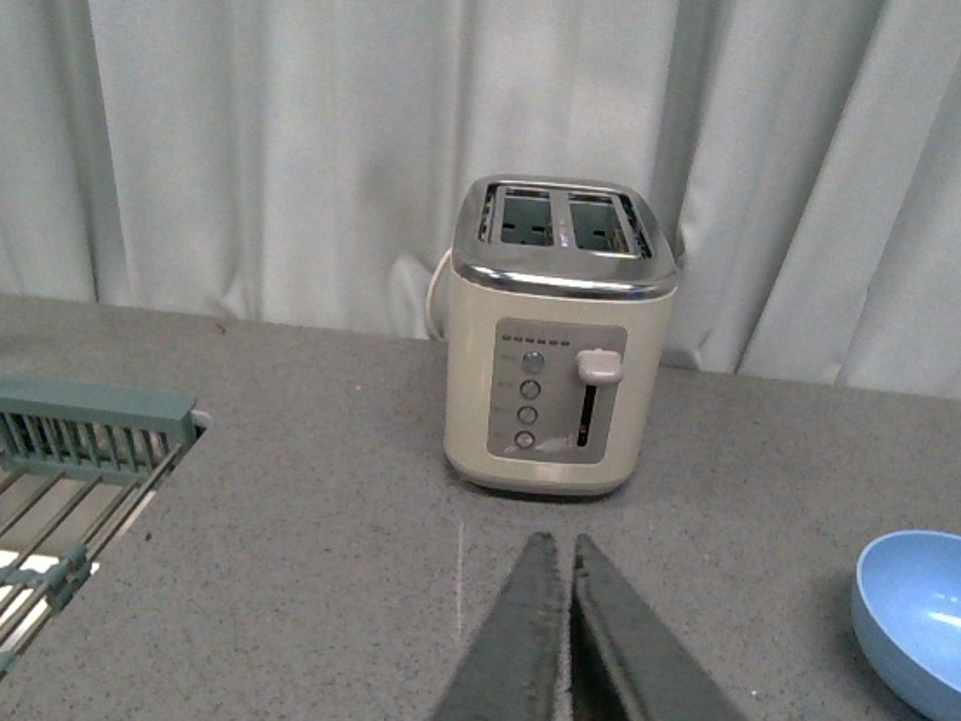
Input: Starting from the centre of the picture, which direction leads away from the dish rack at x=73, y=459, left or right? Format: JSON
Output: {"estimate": "right"}
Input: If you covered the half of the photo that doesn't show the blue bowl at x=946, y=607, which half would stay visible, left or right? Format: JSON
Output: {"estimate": "right"}
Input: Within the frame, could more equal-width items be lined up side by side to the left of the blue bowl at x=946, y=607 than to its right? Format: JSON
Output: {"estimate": "yes"}
